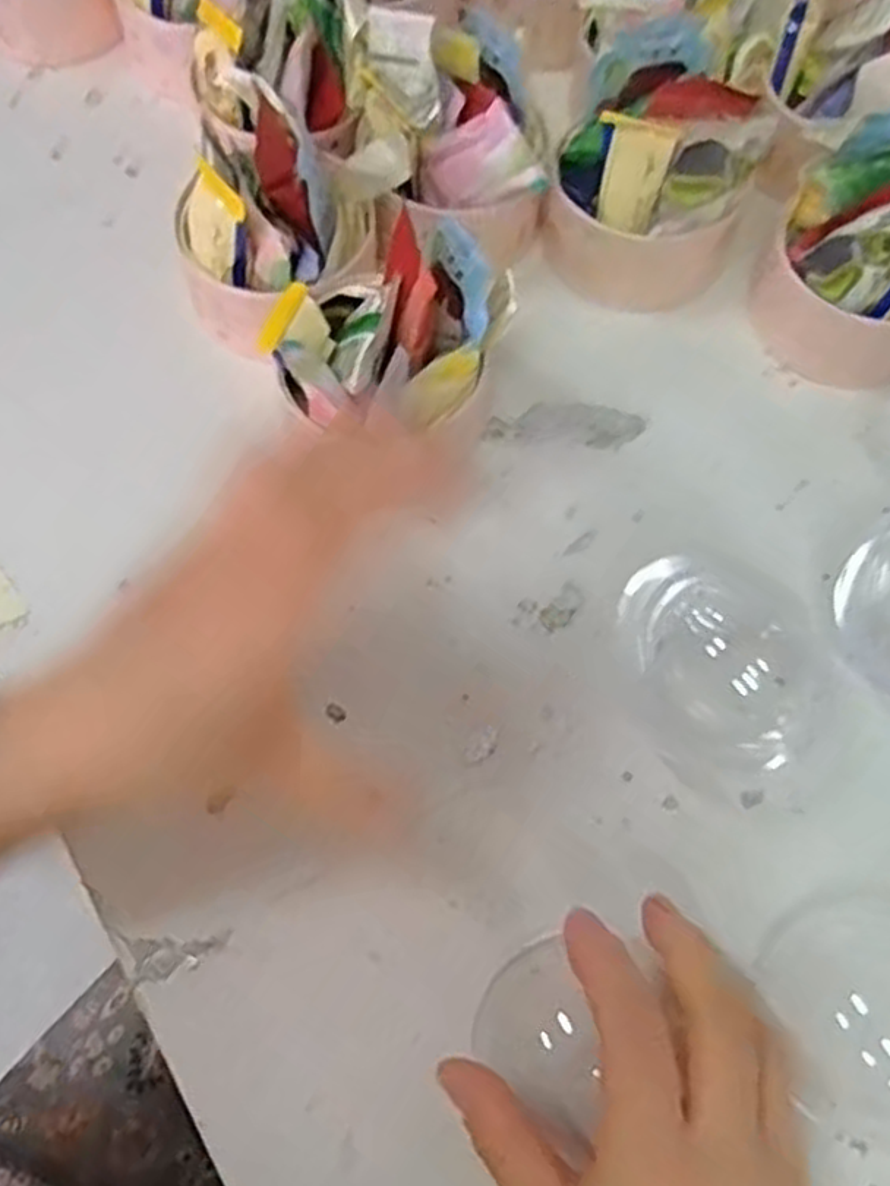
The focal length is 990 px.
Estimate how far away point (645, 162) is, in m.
0.39
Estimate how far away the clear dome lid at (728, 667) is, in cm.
36.9
